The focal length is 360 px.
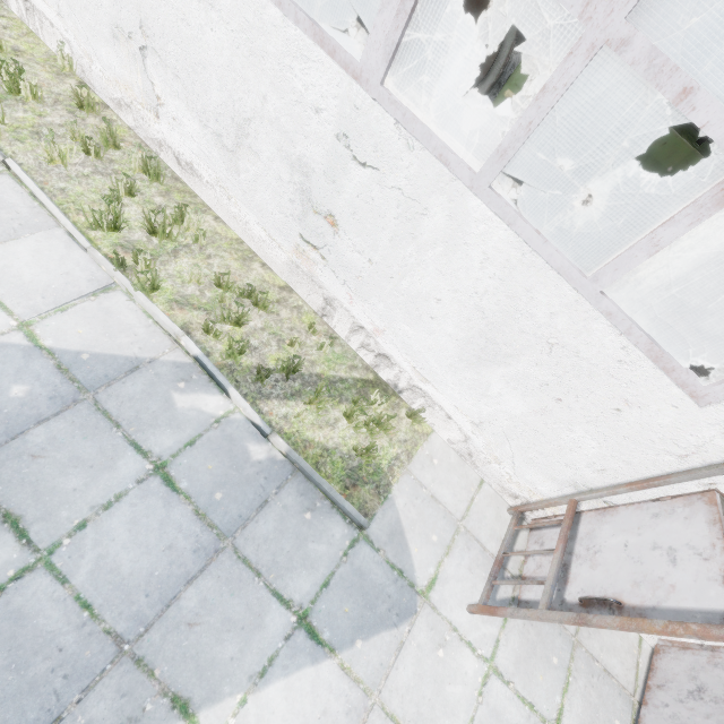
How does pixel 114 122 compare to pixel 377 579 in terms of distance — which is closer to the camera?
pixel 377 579

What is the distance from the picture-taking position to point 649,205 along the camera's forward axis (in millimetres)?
8719

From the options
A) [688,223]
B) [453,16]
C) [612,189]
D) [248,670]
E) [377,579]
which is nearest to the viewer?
[688,223]

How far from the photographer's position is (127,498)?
10.9ft

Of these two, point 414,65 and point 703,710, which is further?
point 414,65

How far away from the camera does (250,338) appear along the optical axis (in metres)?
4.65

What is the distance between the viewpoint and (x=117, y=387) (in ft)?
12.3

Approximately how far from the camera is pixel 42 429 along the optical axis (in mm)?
3301

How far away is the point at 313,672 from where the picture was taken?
3301mm

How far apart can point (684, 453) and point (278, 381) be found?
4.21 meters

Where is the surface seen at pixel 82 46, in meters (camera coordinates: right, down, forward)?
(-3.97, -4.47, 5.13)

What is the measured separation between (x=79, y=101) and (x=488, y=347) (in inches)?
259

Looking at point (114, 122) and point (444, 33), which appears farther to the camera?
point (444, 33)

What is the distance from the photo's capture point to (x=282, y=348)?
4.77m

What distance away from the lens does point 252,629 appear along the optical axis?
10.7 ft

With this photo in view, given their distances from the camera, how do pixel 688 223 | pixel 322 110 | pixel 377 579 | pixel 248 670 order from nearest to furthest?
pixel 688 223
pixel 248 670
pixel 322 110
pixel 377 579

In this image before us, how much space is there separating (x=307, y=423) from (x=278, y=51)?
3860mm

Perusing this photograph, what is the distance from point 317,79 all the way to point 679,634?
207 inches

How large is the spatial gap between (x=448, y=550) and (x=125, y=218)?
5.68 metres

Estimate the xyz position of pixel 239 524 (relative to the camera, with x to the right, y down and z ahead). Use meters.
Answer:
(-1.22, 1.62, 3.61)

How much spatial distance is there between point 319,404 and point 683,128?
1112 cm

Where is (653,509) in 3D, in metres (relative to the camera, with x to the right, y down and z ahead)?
(2.97, 1.51, 3.69)

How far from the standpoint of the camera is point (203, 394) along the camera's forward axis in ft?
13.3
